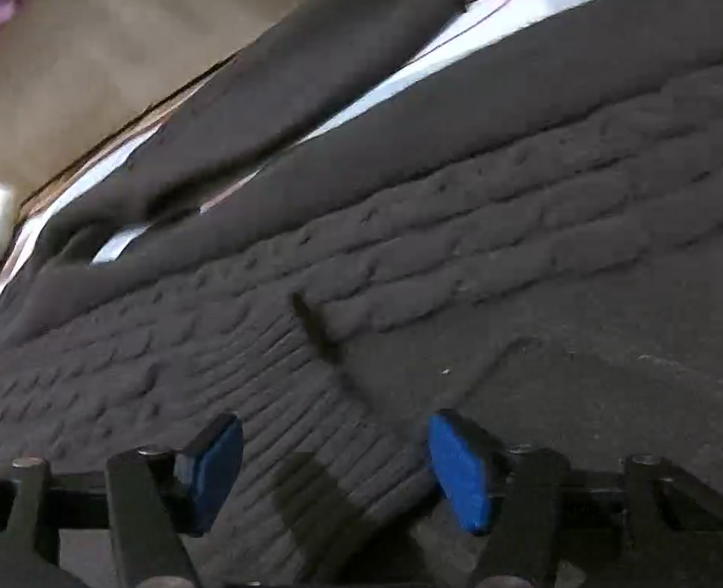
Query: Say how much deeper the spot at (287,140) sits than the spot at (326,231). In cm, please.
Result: 6.0
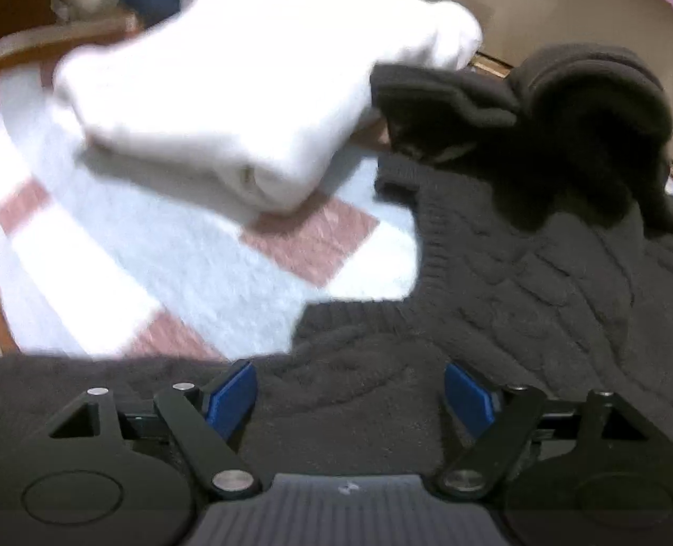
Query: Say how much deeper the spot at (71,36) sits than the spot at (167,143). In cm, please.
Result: 12.6
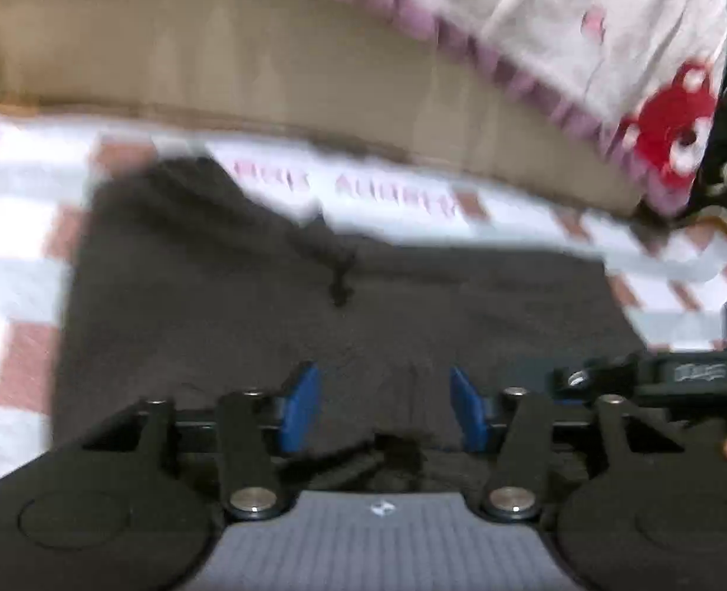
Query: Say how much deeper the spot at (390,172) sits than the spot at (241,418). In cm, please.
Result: 45.6
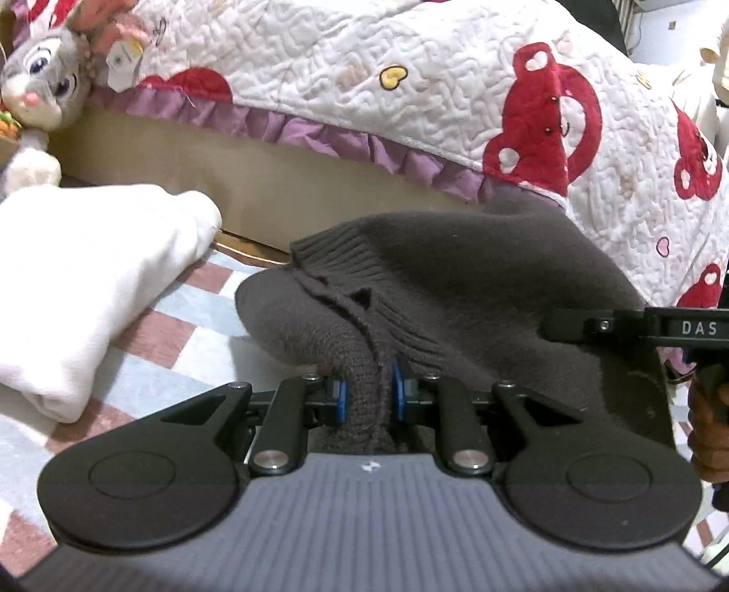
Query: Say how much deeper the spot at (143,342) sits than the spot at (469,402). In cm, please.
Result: 19.1
